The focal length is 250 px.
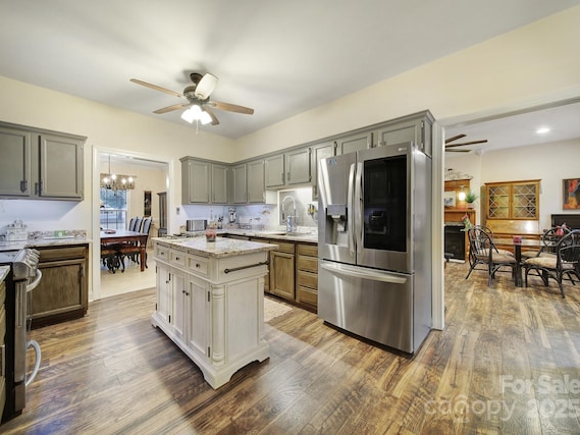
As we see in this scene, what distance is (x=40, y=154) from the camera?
9.28 feet

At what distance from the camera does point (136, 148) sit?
12.6 feet

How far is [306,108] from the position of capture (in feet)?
12.8

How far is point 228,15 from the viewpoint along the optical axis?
6.60 feet

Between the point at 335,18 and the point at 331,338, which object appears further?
the point at 331,338

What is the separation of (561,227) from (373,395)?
542 centimetres

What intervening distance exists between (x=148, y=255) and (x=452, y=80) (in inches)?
296

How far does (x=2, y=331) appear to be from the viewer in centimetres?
130

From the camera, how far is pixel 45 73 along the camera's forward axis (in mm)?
2730

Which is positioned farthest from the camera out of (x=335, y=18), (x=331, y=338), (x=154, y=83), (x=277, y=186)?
(x=277, y=186)

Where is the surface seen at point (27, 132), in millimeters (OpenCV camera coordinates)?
(-3100, -996, 2743)

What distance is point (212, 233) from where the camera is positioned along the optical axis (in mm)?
2236

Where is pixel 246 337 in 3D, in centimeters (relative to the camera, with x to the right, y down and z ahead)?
(-36, 96, 196)

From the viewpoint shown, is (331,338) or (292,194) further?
(292,194)

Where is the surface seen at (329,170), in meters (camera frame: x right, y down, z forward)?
(0.42, -0.51, 2.69)

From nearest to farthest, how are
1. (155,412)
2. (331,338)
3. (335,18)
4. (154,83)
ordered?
1. (155,412)
2. (335,18)
3. (331,338)
4. (154,83)

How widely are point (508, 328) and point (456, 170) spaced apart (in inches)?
208

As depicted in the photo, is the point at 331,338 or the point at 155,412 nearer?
the point at 155,412

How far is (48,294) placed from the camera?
2.57 m

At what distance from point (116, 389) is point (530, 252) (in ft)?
22.0

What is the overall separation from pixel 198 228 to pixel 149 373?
9.41ft

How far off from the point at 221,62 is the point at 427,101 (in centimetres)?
229

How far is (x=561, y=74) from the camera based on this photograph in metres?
2.15
